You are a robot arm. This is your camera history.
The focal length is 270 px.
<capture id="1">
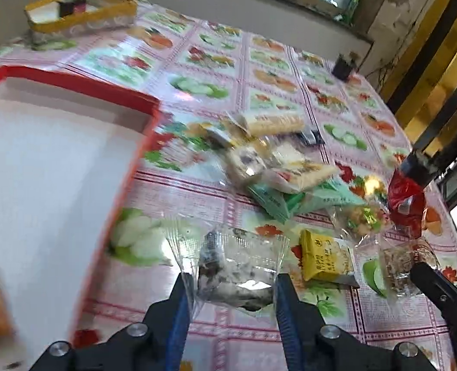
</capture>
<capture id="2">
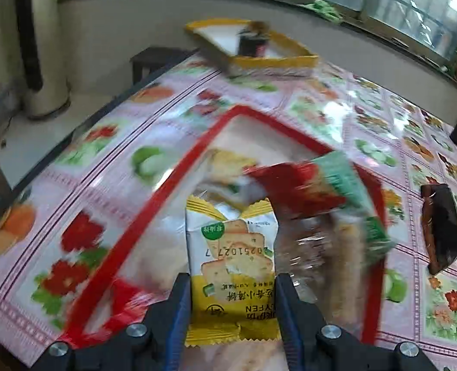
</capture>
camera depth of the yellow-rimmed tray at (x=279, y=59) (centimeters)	41.7
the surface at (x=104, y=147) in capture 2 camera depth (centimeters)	25.1
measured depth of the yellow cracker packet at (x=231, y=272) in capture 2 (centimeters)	11.0
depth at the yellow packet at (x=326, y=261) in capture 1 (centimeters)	20.4
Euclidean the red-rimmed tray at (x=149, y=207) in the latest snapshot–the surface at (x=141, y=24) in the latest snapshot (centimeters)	160.2
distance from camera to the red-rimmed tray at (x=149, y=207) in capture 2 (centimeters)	19.9
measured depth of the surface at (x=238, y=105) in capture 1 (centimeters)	35.4
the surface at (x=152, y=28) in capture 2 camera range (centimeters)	136.2
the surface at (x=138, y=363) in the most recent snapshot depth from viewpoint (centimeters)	5.9
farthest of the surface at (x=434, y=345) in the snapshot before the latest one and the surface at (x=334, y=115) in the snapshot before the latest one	surface at (x=334, y=115) in the snapshot before the latest one
